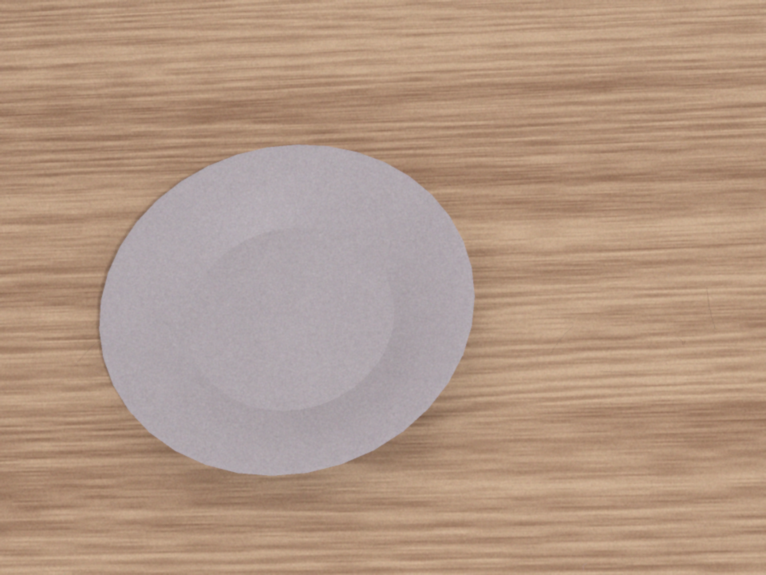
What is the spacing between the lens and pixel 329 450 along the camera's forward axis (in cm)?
56.9

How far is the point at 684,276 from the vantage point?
61.6cm

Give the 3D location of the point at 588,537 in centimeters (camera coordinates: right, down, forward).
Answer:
(8.5, 10.4, 55.9)

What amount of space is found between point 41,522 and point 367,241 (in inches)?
7.62

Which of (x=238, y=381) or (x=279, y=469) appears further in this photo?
(x=238, y=381)

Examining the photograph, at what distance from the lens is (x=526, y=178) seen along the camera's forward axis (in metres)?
0.650

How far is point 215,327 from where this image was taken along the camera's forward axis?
2.029 ft

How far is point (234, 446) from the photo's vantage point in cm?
57.6

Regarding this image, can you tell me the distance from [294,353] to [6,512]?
14.3 centimetres

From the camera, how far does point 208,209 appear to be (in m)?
0.640

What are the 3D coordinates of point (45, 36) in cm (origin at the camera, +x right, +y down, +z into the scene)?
(-18.1, -13.4, 72.1)

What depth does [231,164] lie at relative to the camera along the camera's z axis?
2.114 feet

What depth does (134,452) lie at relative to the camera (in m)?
0.595

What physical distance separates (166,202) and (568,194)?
19.2 cm

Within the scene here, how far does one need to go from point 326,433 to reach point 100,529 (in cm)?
10.6

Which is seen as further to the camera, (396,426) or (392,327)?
(392,327)

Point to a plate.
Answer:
(286,310)
